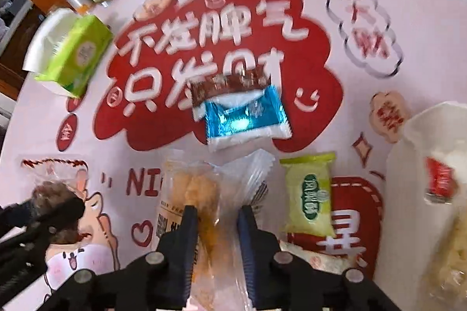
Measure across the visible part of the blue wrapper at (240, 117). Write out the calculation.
Physical span ≈ 7.6 cm
Edges: (206, 123), (284, 111)
Span in pixels = sqrt((284 - 206)^2 + (123 - 111)^2) = 79 px
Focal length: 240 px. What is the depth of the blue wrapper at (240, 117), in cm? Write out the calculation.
Distance = focal length * physical span / span in pixels = 240 * 7.6 / 79 = 23.1 cm
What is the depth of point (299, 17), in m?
0.264
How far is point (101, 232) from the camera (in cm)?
25.2
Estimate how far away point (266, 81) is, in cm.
24.7
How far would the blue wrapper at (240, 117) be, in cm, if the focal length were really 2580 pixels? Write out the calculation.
Distance = focal length * physical span / span in pixels = 2580 * 7.6 / 79 = 248.2 cm
